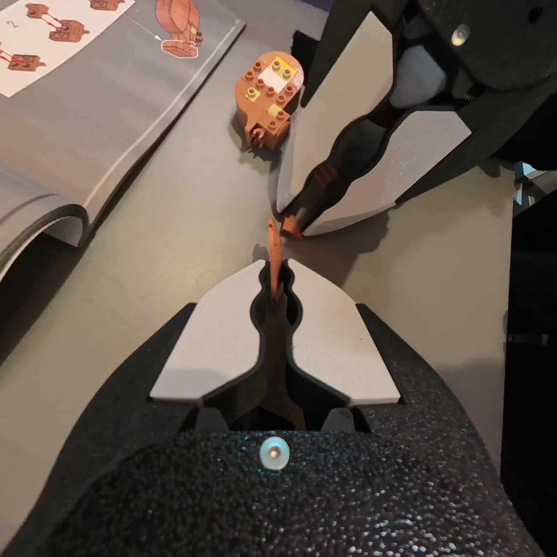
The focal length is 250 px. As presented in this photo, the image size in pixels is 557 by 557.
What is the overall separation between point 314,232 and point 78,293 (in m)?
0.13

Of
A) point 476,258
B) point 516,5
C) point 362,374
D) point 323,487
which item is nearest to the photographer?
point 323,487

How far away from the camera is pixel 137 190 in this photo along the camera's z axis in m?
0.14

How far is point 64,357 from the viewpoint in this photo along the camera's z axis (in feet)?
0.36

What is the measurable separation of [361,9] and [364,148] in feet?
0.35

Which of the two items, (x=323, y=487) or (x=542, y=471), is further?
(x=542, y=471)

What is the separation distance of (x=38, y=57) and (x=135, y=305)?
13.5 cm

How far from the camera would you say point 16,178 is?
9.6 cm

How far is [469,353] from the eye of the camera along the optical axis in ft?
0.64

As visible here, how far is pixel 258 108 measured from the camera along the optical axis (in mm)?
154

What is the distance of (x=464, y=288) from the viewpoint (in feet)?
0.69

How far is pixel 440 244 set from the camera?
0.21 m

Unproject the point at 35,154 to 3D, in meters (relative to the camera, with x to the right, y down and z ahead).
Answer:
(-0.111, -0.057, 0.116)

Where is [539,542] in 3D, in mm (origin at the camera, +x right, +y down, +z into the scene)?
(174, 177, 162)

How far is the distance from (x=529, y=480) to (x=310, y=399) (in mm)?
226

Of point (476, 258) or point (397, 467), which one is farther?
point (476, 258)

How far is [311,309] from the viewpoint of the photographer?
0.09 meters

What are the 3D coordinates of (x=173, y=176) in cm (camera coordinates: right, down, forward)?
(-6.0, -5.8, 14.4)

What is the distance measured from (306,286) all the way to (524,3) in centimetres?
12.5

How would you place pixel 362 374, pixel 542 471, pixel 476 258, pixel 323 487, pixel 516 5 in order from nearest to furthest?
pixel 323 487 → pixel 362 374 → pixel 516 5 → pixel 542 471 → pixel 476 258

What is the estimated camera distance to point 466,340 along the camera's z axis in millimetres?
198

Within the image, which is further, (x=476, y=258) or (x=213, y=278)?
(x=476, y=258)

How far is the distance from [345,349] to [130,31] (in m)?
0.21
